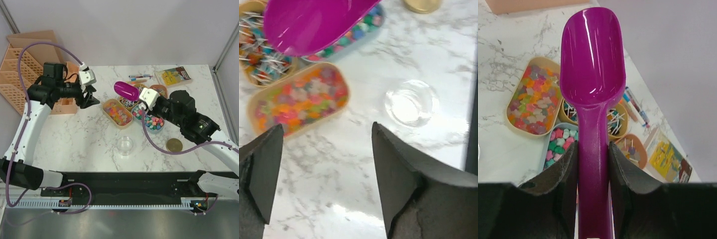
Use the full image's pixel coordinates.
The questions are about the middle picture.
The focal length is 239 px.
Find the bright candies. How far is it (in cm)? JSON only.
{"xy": [302, 99], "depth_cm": 45.1}
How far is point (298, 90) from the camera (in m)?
0.455
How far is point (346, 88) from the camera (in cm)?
43.2
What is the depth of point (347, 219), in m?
0.415
